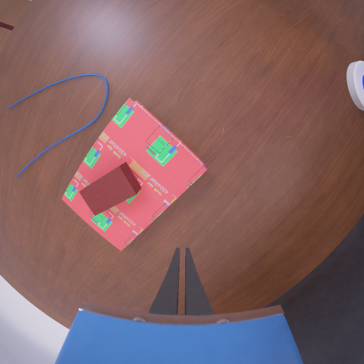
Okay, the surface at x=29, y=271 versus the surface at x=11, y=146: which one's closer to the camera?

The surface at x=11, y=146

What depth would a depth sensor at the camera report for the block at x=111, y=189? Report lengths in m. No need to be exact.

0.19 metres

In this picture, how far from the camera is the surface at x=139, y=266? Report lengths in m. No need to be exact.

0.30 metres

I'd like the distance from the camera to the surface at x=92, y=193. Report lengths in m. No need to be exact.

0.20 metres

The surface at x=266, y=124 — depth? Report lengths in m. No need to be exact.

0.21 metres

